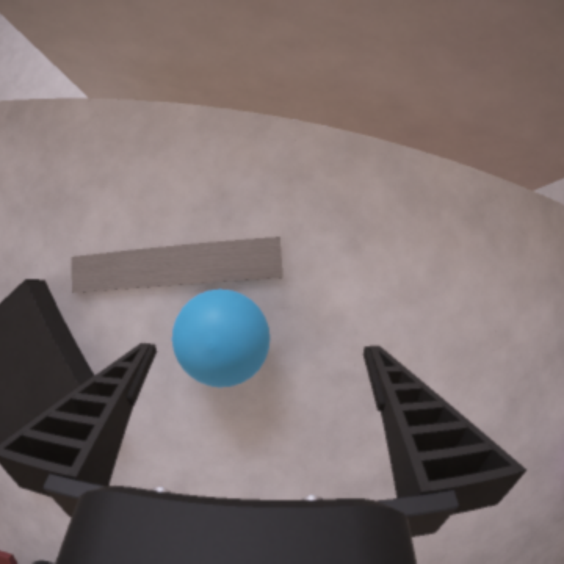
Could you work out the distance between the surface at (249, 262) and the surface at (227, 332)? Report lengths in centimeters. 7.5 centimetres
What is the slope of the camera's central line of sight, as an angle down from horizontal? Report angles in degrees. 89°
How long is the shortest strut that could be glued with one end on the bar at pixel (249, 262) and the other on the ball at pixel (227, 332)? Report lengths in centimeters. 1.5 centimetres
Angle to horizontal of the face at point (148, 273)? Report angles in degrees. 0°
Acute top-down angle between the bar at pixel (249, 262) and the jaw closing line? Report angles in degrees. 4°
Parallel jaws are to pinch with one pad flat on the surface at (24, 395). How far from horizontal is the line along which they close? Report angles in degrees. 90°
